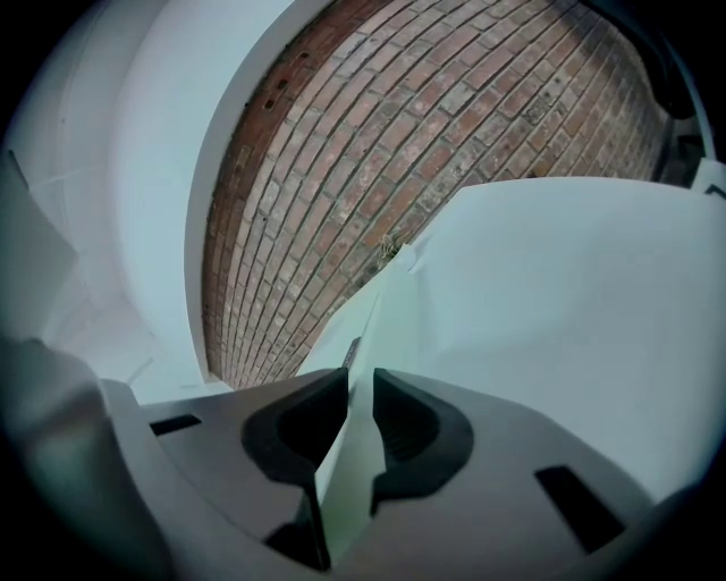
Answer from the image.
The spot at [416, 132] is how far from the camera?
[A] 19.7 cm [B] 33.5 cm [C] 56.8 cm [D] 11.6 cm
[B]
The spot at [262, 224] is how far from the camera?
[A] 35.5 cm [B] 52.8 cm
[B]
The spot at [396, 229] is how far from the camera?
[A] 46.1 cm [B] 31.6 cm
[A]
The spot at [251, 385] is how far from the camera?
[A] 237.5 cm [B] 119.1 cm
[B]
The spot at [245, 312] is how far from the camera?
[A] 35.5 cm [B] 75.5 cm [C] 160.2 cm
[B]
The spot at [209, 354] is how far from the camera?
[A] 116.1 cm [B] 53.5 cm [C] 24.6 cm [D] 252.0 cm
[A]
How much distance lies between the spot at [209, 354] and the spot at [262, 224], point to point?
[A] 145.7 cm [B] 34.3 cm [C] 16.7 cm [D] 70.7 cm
[A]
